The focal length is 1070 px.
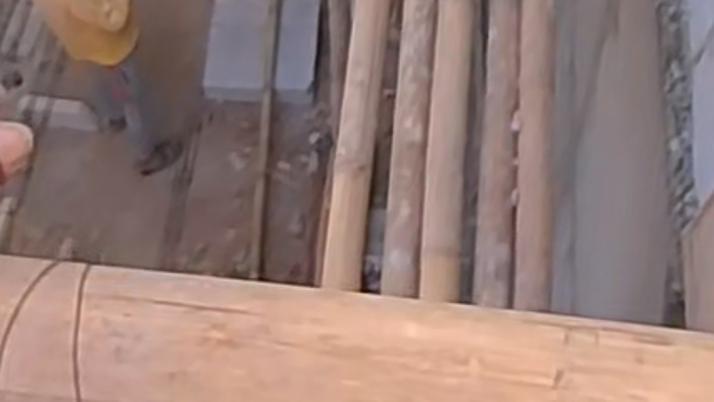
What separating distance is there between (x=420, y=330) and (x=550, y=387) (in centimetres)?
4.5

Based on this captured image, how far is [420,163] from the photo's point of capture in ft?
5.667

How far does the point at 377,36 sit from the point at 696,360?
4.963 ft

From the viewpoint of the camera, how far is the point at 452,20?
71.99 inches

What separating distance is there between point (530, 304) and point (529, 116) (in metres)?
0.320

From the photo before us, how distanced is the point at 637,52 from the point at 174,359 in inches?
91.41

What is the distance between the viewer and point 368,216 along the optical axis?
1695mm

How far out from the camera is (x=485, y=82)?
5.875 feet

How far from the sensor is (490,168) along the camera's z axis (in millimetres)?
1724

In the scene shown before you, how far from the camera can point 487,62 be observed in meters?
1.806

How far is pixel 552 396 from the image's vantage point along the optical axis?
1.127 ft

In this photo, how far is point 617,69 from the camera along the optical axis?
8.694ft

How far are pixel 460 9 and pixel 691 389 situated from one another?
60.68 inches

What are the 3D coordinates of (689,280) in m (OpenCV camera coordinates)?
(0.534, 0.127, 1.735)

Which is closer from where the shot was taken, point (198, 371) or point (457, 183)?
point (198, 371)

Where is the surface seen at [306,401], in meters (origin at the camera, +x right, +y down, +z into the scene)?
(-0.016, 0.064, 0.348)

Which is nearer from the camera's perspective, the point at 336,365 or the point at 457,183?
the point at 336,365

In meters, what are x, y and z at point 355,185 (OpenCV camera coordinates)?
(-0.003, -0.026, 1.713)

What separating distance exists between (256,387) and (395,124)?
143.3 cm

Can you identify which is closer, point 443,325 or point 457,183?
point 443,325

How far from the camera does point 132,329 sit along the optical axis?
1.159 ft
